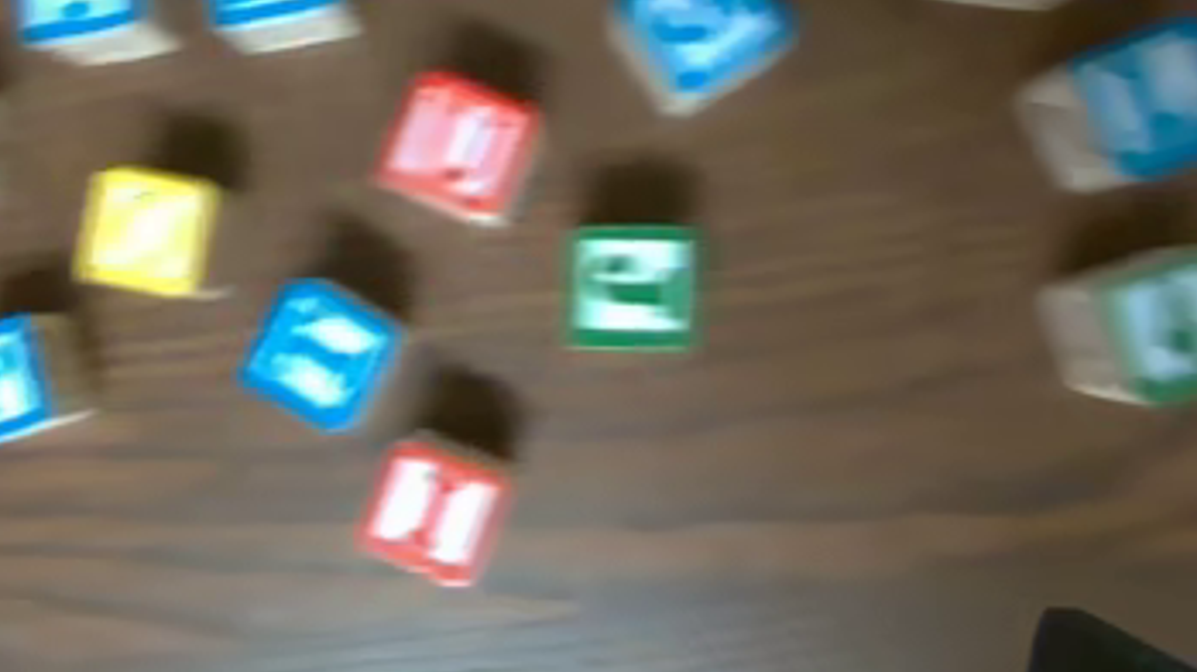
If the camera image is displayed rotated a half-turn, which side, left or right, would the yellow-faced cube at column 152, row 207 be on relative to the red-lettered cube at column 457, row 156?
Answer: right
If we cropped this photo down to only its left half, would the blue cube at column 327, row 341 still be in it?
Answer: yes
A point further along the ray from the yellow-faced cube at column 152, row 207 past the red-lettered cube at column 457, row 156 lies on which side of the red-lettered cube at column 457, row 156, left or right?
Answer: right
Which way should the camera turn, right or left, for the blue cube at column 327, row 341 to still be visible after whatever is at the centre of the current view has left the frame?
Answer: left
